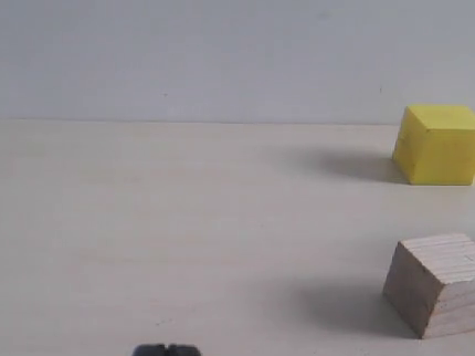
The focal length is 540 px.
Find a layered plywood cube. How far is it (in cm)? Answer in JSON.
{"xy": [446, 284], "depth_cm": 34.0}
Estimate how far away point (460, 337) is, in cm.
37.1
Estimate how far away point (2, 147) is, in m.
0.605
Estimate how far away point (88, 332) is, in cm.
37.3
